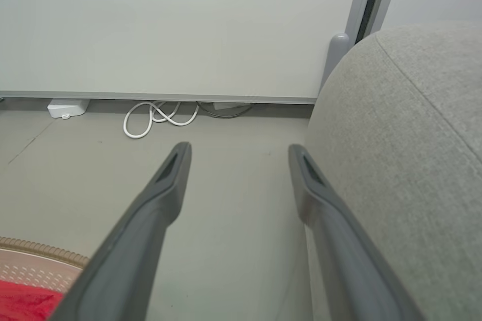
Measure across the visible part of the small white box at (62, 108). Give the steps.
Physical size: about 10.0 cm
Endpoints: (47, 108), (85, 109)
Size in pixels = sqrt((85 - 47)^2 + (109 - 108)^2) = 38 px
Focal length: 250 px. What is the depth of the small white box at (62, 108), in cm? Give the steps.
Depth = focal length * physical size / size in pixels = 250 * 10.0 / 38 = 65.8 cm
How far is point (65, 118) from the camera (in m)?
0.69
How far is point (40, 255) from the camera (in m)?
0.26
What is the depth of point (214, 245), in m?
0.42
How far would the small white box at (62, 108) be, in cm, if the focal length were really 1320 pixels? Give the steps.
Depth = focal length * physical size / size in pixels = 1320 * 10.0 / 38 = 347.4 cm
